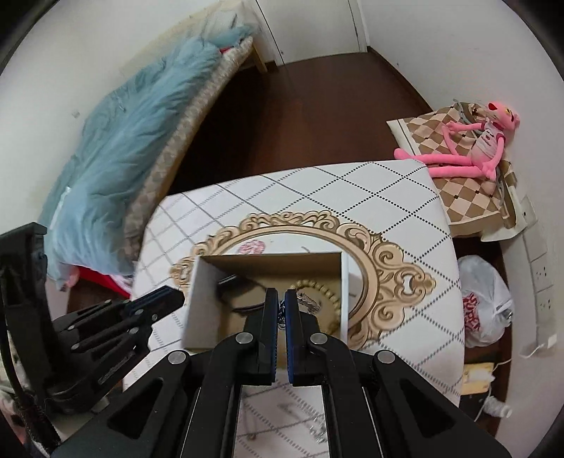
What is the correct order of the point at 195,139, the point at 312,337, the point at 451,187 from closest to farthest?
1. the point at 312,337
2. the point at 451,187
3. the point at 195,139

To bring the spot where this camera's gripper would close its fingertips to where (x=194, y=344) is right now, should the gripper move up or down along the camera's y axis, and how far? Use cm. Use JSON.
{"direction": "down", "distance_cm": 9.1}

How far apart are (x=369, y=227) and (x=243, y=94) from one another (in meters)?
1.81

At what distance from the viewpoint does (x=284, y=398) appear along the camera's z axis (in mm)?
217

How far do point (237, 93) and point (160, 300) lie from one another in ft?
6.50

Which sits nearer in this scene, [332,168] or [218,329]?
[218,329]

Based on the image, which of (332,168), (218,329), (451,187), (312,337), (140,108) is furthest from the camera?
(140,108)

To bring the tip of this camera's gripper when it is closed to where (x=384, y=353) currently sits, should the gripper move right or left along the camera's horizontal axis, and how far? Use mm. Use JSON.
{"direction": "right", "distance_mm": 37}

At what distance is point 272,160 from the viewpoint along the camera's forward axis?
41.05 inches

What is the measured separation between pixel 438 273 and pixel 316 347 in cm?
23.6

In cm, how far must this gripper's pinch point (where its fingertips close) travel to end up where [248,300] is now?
17.0

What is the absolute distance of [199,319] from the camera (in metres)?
0.24

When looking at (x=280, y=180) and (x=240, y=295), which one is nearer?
(x=240, y=295)

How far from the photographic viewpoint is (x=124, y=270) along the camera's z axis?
436mm

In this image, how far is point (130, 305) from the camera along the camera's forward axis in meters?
0.15

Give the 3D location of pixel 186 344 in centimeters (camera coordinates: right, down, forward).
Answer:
(-11.0, 12.2, 21.6)

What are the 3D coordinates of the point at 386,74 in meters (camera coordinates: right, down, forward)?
(0.806, -1.255, 1.146)

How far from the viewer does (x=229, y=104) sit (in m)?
1.52

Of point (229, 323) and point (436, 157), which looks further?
point (436, 157)

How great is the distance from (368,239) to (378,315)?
10.0cm

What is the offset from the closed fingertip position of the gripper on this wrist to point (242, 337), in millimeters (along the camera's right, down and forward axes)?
(-16, 3, -49)

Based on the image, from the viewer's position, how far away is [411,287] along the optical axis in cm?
22.7

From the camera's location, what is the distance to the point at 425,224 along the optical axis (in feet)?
0.82

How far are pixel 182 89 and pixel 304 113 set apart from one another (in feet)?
2.47

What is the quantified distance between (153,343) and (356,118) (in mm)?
1270

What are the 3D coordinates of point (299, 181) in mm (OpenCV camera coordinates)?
(31, -95, 348)

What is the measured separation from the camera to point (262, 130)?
3.882 feet
